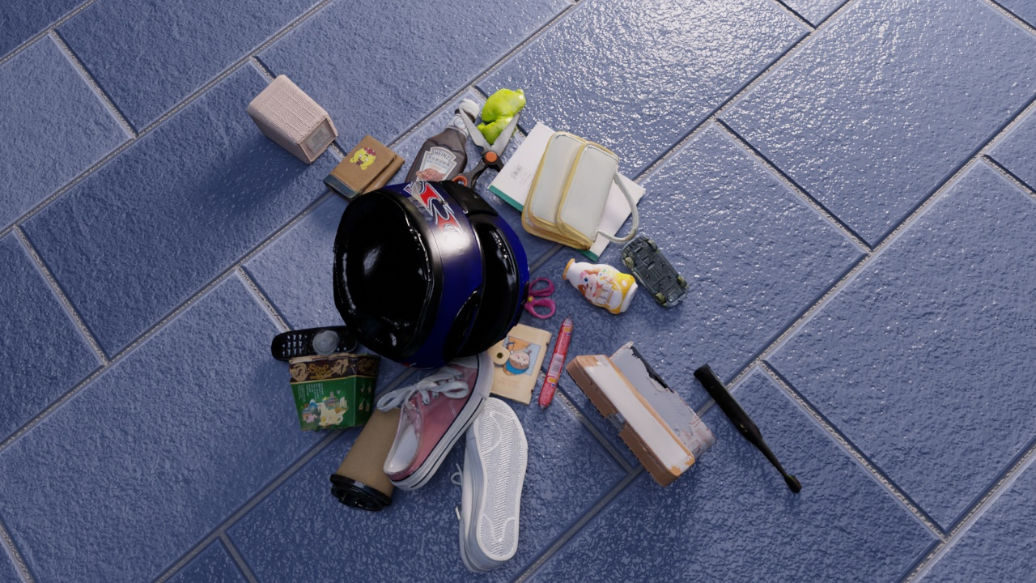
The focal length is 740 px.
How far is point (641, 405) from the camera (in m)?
0.895
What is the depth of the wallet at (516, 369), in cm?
111.1
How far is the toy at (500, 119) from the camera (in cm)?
125.2
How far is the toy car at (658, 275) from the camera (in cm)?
113.3
